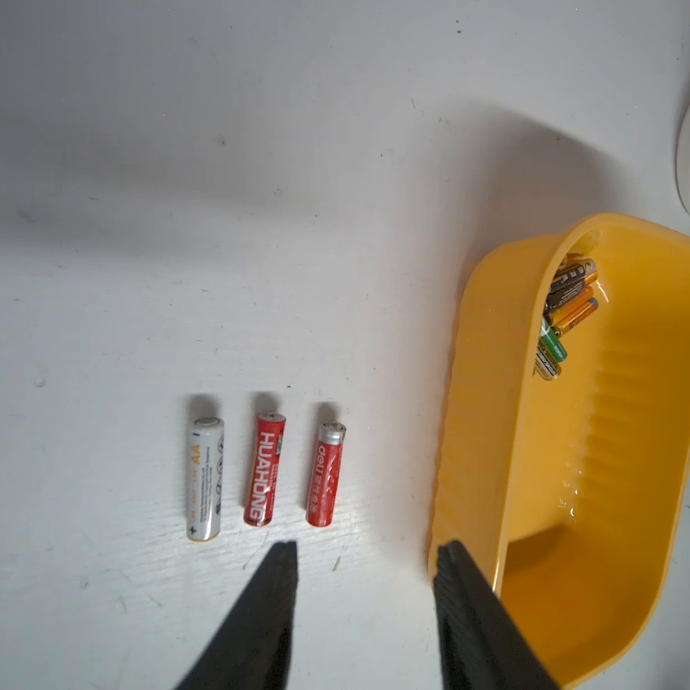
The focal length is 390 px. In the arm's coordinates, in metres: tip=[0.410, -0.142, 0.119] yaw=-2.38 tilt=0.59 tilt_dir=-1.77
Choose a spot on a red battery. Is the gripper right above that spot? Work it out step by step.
Red battery: pixel (330, 434)
Spot straight below the gripper: (273, 432)
Error right in the picture ≈ 0.028 m
Error up in the picture ≈ -0.006 m
Picture right, in the arm's axes = (cos(yaw), sin(yaw)) = (cos(-2.38), sin(-2.38)) = (-0.724, -0.690)
Picture up, in the arm's axes = (-sin(yaw), cos(yaw)) = (0.690, -0.724)
Move = error right × picture right + error up × picture up = 0.028 × (-0.724, -0.690) + (-0.006) × (0.690, -0.724) = (-0.024, -0.015) m
Target = tip + move = (0.410, -0.142) + (-0.024, -0.015) = (0.386, -0.157) m
Length of the move = √((-0.024)² + (-0.015)²) = 0.028 m
Lined up (within 0.02 m)? 0.028 ≥ 0.02, so no
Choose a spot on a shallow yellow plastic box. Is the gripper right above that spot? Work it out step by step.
Shallow yellow plastic box: pixel (564, 456)
Spot straight below the gripper: (273, 432)
Error right in the picture ≈ 0.214 m
Error up in the picture ≈ -0.058 m
Picture right, in the arm's axes = (cos(yaw), sin(yaw)) = (cos(-2.38), sin(-2.38)) = (-0.724, -0.690)
Picture up, in the arm's axes = (-sin(yaw), cos(yaw)) = (0.690, -0.724)
Move = error right × picture right + error up × picture up = 0.214 × (-0.724, -0.690) + (-0.058) × (0.690, -0.724) = (-0.195, -0.106) m
Target = tip + move = (0.410, -0.142) + (-0.195, -0.106) = (0.215, -0.248) m
Length of the move = √((-0.195)² + (-0.106)²) = 0.222 m
Lined up (within 0.02 m)? 0.222 ≥ 0.02, so no
